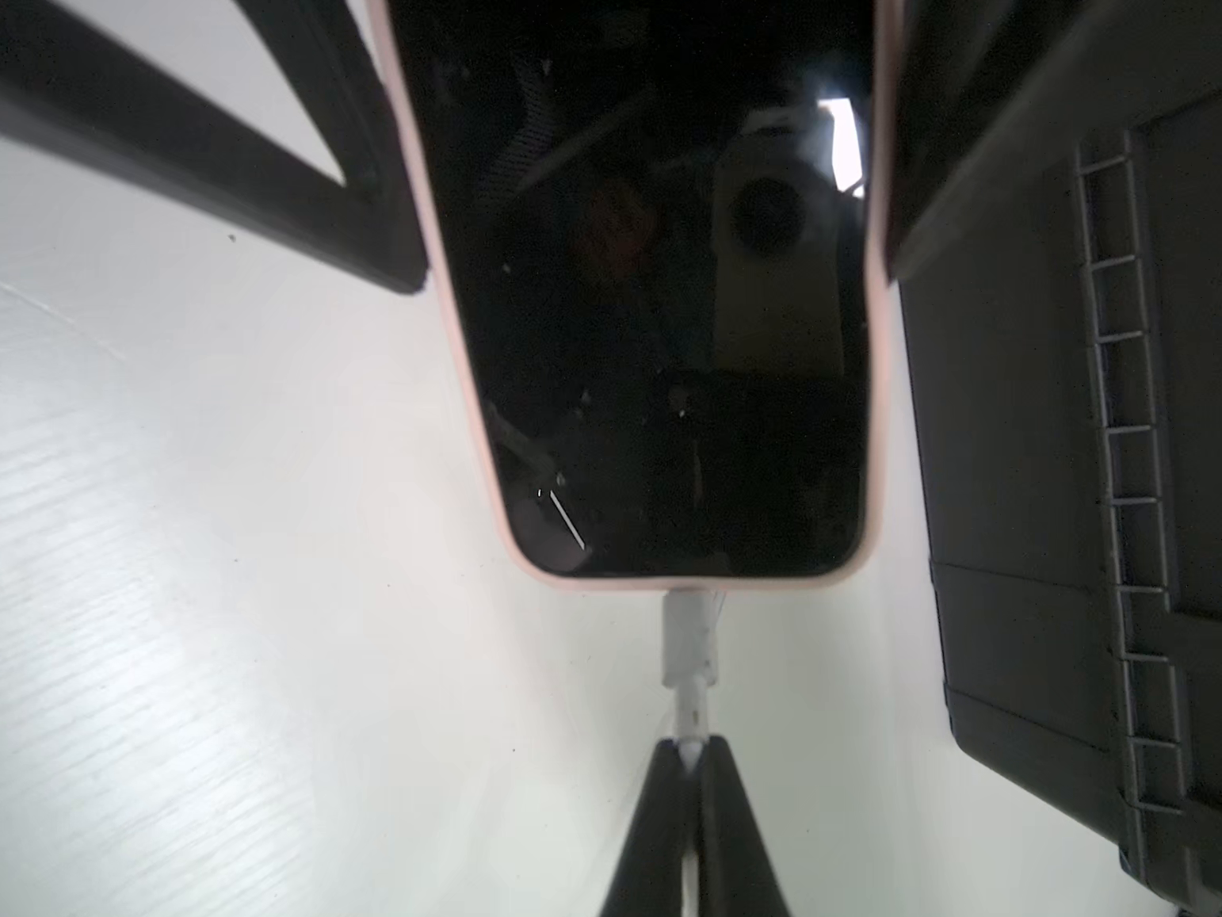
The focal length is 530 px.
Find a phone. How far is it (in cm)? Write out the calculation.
Position in the image: (647, 156)
Endpoints: (437, 294), (884, 294)
Apparent span = 884 - 437 = 447 px
Actual span ~ 6.8 cm
Depth = focal length * actual span / apparent span = 530 * 6.8 / 447 = 8.1 cm
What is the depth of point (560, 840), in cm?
20.8
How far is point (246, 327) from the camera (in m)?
0.161
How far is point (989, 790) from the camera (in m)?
0.352
